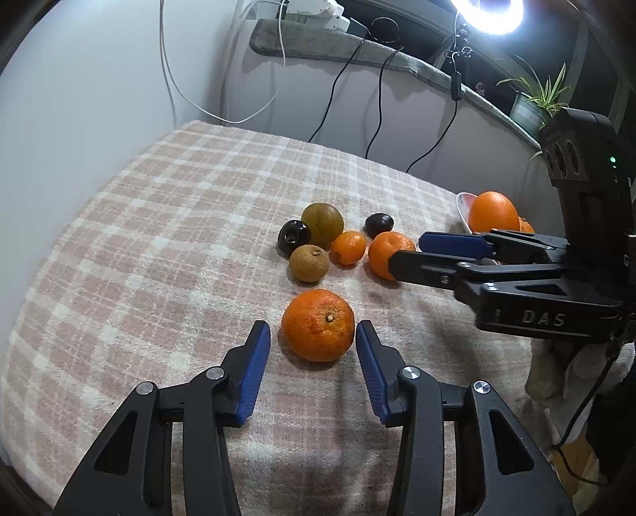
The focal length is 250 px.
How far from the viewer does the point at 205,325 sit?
12.6 centimetres

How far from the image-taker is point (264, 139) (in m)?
0.295

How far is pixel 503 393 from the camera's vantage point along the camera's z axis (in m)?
0.133

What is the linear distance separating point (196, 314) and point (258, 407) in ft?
0.207

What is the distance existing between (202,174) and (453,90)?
1.574 ft

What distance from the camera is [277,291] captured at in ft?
0.504

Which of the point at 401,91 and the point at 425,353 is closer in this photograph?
the point at 425,353

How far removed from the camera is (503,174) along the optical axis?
18.47 inches

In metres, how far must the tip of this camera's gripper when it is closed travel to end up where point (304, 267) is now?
0.040

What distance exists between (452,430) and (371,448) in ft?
0.194

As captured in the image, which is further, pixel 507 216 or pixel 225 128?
pixel 225 128

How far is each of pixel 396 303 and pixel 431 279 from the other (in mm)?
54

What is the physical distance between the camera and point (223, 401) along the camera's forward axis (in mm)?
65

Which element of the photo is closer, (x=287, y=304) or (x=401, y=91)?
(x=287, y=304)

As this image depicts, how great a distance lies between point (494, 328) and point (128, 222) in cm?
24.6

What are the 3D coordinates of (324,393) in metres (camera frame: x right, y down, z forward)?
(0.006, 0.069, 0.117)

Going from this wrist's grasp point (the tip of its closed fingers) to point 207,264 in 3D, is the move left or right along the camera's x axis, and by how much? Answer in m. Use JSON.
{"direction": "left", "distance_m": 0.070}

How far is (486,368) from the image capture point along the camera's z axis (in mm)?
147

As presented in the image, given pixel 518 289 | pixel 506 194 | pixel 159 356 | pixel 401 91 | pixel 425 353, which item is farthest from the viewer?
pixel 506 194

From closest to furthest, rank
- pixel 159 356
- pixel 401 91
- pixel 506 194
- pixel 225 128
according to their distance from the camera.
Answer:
1. pixel 159 356
2. pixel 225 128
3. pixel 401 91
4. pixel 506 194

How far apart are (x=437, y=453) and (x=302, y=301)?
93 millimetres

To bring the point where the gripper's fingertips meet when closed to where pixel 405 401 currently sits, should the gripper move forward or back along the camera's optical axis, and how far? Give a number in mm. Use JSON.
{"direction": "back", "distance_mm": 63}

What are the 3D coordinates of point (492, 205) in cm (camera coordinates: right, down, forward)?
(18.9, -6.2, 20.1)

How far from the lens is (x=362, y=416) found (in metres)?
0.112

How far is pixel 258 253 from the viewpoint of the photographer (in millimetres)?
170

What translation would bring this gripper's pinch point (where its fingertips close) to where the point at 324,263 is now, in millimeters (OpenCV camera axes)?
(8, -35, 28)

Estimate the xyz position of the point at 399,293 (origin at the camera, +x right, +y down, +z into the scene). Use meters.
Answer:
(0.066, 0.023, 0.178)
